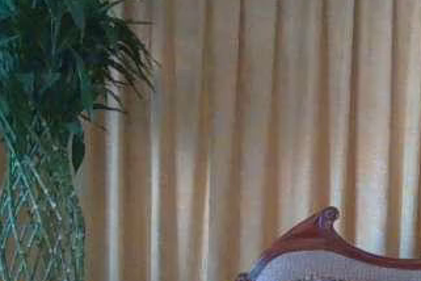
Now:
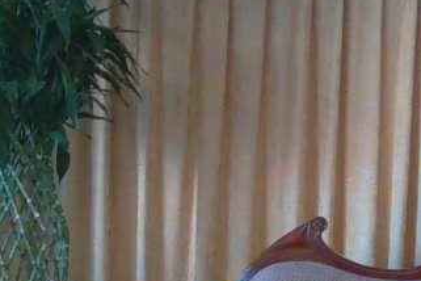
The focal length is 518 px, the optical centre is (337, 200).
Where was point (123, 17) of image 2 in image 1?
[136, 10]
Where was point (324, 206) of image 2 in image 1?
[336, 196]
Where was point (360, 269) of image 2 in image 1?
[371, 259]
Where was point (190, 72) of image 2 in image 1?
[202, 64]
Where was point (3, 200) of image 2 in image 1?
[21, 190]
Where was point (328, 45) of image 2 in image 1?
[339, 35]
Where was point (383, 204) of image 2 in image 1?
[394, 194]
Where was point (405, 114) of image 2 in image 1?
[417, 104]
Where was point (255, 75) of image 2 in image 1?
[266, 66]
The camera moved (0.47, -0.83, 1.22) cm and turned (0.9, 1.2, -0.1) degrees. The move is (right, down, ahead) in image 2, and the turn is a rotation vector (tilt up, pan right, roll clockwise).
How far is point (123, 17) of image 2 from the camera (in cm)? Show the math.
In image 1: (136, 10)
Lens distortion: small
With the camera's turn undone = (136, 10) rotated by (-0.9, -1.2, 0.1) degrees = (125, 17)
Shift in x = 125 - 123 = 2 px, too small to triangulate
Depth by eye ~ 238.2 cm
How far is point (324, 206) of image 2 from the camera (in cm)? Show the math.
In image 1: (336, 196)
Lens distortion: small
With the camera's turn undone = (336, 196) rotated by (-0.9, -1.2, 0.1) degrees = (325, 204)
Shift in y = 204 - 206 = -2 px, too small to triangulate
Depth by eye ~ 243.4 cm
